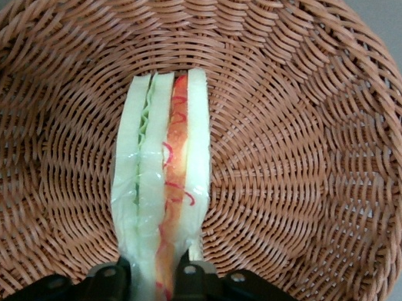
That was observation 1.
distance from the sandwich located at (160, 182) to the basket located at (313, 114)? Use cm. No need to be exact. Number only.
13
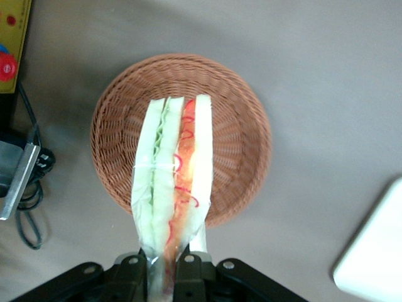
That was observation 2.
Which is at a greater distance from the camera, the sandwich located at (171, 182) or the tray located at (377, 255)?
tray
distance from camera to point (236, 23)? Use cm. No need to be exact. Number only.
39
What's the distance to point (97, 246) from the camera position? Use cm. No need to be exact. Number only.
52
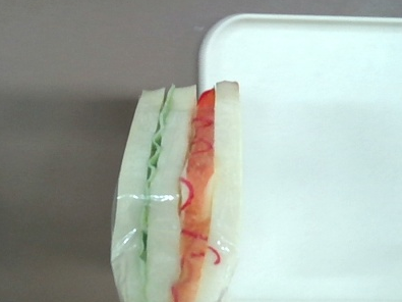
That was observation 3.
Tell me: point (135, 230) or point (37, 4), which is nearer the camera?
point (135, 230)
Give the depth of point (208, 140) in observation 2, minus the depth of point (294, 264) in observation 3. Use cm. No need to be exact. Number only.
-19
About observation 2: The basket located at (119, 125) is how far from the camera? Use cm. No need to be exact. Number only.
42
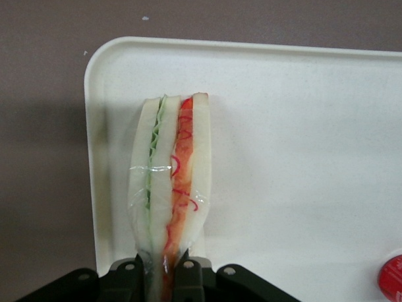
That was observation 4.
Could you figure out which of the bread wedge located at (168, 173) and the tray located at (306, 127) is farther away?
tray
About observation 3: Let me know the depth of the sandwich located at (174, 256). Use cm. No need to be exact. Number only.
13
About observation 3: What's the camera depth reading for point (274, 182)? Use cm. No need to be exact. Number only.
34
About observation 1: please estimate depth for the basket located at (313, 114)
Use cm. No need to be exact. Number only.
21
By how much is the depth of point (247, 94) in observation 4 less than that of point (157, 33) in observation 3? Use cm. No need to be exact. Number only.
12
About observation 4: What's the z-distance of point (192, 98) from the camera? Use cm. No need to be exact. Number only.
19
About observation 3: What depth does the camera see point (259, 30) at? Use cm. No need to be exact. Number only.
32
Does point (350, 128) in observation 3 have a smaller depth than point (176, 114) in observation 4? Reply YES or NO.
NO.
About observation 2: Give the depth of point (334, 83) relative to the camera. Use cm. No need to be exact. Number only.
40
